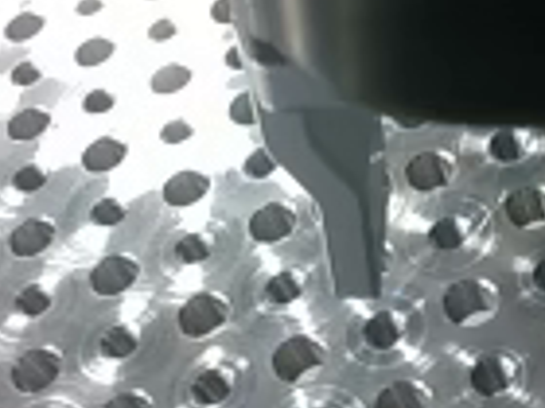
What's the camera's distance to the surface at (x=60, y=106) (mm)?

Roughly 242 mm.

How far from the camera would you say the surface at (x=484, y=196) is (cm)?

Its depth is about 19.5 cm.

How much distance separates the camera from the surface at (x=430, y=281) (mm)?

It's about 189 mm away.

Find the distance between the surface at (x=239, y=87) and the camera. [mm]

Roughly 229 mm.

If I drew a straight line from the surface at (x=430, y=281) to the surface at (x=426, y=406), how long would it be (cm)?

Close to 2.1 cm.

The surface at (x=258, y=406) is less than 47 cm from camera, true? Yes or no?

Yes.

